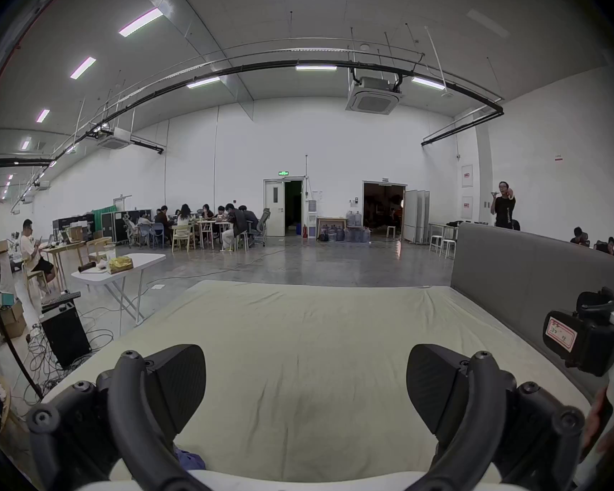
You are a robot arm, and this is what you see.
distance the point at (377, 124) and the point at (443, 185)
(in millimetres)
3463 mm
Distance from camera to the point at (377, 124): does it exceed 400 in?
No
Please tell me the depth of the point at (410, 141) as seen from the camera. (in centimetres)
644.4 cm
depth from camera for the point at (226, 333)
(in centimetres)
81.8 cm
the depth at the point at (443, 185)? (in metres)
6.673 m
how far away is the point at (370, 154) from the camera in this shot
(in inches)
261.8 in
